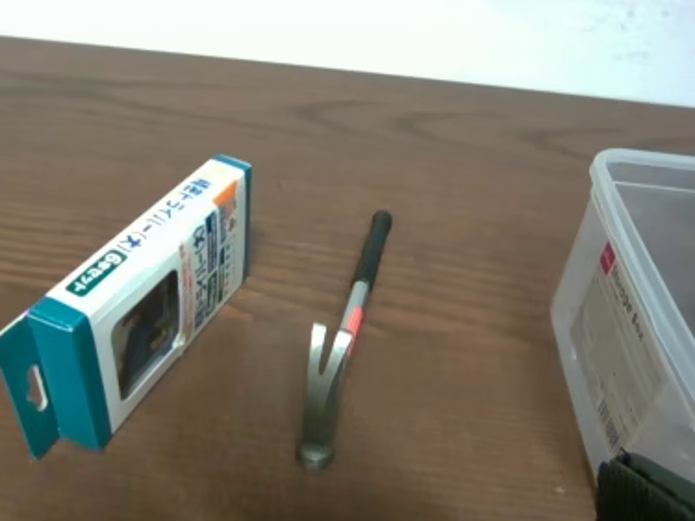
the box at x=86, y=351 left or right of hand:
Left.
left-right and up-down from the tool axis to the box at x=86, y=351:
Left: 7.9cm; down: 5.2cm.
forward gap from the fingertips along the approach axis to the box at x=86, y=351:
11.8cm.
